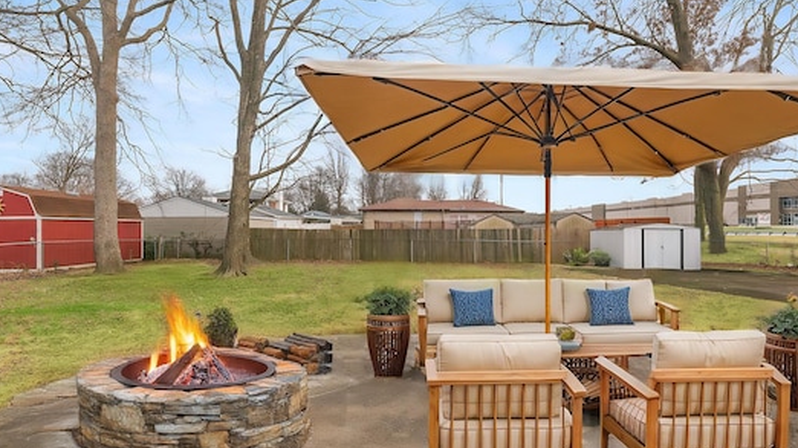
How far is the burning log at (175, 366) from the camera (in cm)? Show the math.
Edges: (156, 385), (199, 344)
Actual size ≈ 39.5 cm
Size in pixels = √((199 − 156)² + (385 − 344)²) = 59 px
Focal length ≈ 550 px
Depth = focal length × actual size ÷ size in pixels = 550 × 39.5 ÷ 59 = 368.2 cm
